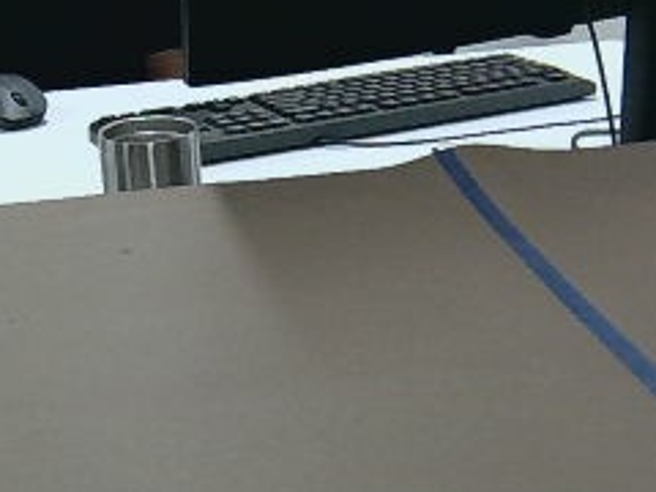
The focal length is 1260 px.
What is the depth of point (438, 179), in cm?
65.7
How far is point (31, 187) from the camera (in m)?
1.021
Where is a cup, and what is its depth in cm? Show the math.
Pixel: (146, 148)
Edges: (103, 156), (199, 146)
Size in the image = sqrt((199 - 103)**2 + (156 - 146)**2) = 97 px
Physical size ~ 5.4 cm
Depth = focal length * physical size / size in the image = 1260 * 5.4 / 97 = 70.1 cm
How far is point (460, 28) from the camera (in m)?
0.781
